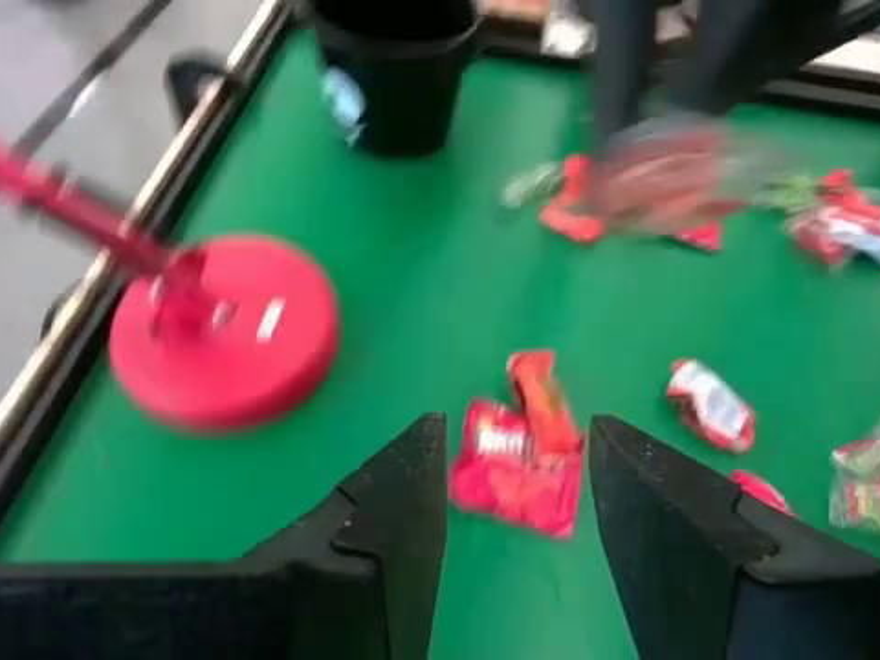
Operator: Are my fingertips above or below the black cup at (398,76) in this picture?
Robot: The fingertips appear below the black cup at (398,76) in the picture.
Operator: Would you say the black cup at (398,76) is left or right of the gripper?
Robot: That's left.
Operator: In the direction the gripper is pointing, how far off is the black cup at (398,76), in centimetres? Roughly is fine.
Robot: 40 centimetres or so.
